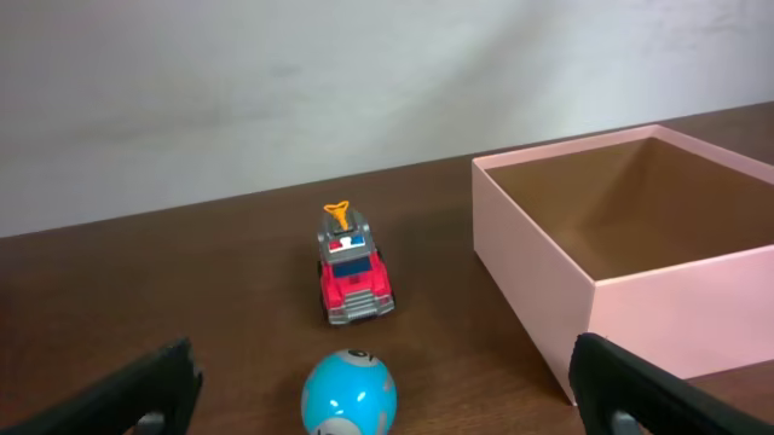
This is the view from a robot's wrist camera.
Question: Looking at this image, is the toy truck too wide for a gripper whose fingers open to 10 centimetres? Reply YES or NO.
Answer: NO

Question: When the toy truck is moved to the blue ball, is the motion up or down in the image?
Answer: down

